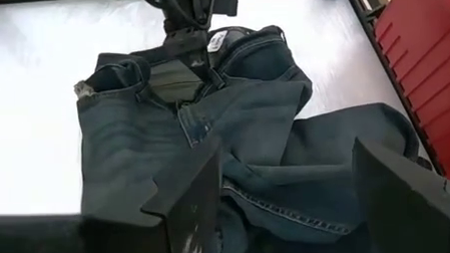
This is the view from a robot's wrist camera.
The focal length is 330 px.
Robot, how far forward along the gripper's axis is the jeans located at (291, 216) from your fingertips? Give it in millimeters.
228 millimeters forward.
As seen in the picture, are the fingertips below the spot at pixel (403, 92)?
Yes.
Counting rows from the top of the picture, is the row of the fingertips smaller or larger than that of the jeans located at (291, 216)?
The row number is smaller for the fingertips.
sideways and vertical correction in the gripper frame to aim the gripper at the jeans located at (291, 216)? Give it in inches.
Move 1.3 inches right and 8.8 inches down.
